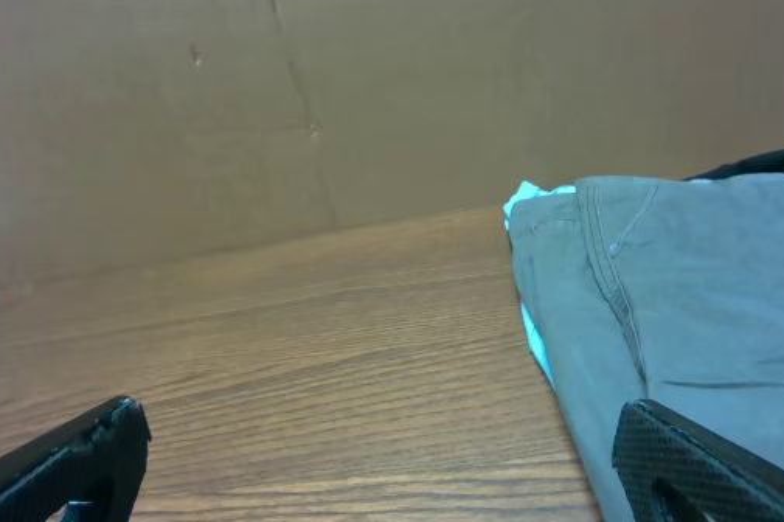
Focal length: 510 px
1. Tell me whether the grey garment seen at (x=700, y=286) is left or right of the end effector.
right
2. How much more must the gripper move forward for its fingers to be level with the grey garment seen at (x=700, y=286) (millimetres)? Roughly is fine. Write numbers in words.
two hundred eight millimetres
